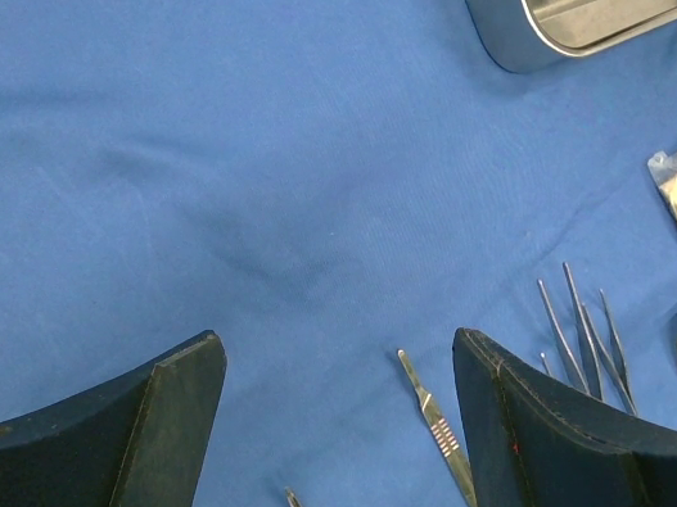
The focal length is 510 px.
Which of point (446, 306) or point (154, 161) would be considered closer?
point (154, 161)

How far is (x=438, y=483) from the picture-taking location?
0.256m

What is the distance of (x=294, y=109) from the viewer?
0.244 metres

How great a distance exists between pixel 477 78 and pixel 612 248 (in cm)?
13.1

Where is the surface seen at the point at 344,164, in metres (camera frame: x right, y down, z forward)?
(0.003, -0.043, 0.251)

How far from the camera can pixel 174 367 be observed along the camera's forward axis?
0.110m

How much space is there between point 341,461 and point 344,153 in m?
0.151

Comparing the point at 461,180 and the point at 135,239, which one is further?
the point at 461,180

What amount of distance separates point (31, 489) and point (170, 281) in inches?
6.51

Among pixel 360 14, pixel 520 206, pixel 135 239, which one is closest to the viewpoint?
pixel 135 239

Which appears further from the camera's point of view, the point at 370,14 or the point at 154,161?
the point at 370,14

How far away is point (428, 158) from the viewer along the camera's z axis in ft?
0.870

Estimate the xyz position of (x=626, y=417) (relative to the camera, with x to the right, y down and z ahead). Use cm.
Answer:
(4.7, 2.7, 7.8)

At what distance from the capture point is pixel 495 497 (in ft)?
0.336

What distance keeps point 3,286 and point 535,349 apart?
0.259 m

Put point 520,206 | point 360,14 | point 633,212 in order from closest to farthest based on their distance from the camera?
1. point 360,14
2. point 520,206
3. point 633,212

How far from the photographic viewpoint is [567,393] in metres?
0.091

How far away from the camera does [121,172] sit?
0.719ft

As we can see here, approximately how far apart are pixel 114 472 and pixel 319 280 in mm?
165

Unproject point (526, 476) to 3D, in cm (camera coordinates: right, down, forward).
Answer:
(3.3, 3.9, 8.4)

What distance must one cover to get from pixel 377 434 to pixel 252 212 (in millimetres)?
124

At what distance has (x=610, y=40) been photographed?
0.254 m

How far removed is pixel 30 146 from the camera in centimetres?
20.9
